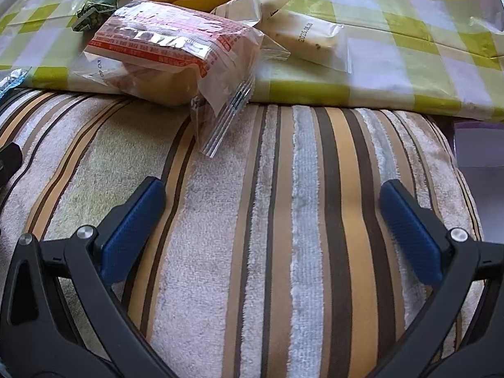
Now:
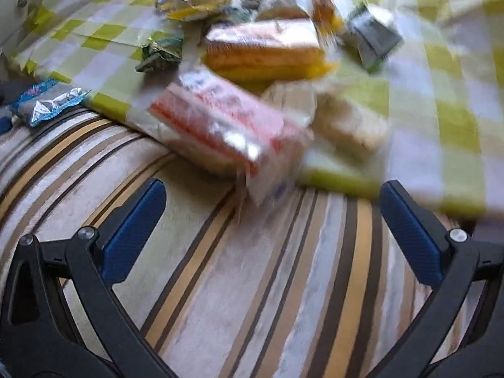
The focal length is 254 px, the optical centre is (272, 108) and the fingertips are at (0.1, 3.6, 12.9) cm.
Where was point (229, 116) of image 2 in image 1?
[170, 26]
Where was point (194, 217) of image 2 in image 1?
[153, 157]
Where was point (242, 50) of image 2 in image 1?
out of view
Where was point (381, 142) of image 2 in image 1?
[336, 42]
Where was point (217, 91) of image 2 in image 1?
[155, 11]
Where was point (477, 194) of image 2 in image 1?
[447, 91]
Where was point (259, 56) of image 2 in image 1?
out of view
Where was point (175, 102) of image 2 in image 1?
[112, 31]
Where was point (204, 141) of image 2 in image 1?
[146, 56]
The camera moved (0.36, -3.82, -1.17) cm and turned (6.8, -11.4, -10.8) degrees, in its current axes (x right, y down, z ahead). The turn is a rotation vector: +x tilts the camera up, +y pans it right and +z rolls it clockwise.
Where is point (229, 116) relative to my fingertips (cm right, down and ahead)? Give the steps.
Match in image 1: (170, 26)
Lens distortion: too large to triangulate
Estimated depth: about 14.5 cm
Right of the camera = (x - centre x) * depth / focal length = (229 - 272) * 14.5 / 254 = -2.5 cm
Down from the camera = (y - centre y) * depth / focal length = (116 - 108) * 14.5 / 254 = 0.5 cm
Offset = (right, down, depth) - fingertips = (-2.5, 0.5, 14.5) - (0.1, 3.6, 12.9) = (-2.6, -3.1, 1.6) cm
Between the fingers? no
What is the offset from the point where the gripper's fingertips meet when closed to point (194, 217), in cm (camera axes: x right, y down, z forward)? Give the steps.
Match in image 1: (153, 157)
Lens distortion: too large to triangulate
Estimated depth: about 13.6 cm
Right of the camera: about -4.6 cm
Down from the camera: about 6.5 cm
Offset = (right, down, depth) - fingertips = (-4.6, 6.5, 13.6) - (0.1, 3.6, 12.9) = (-4.7, 2.9, 0.7) cm
Between the fingers? no
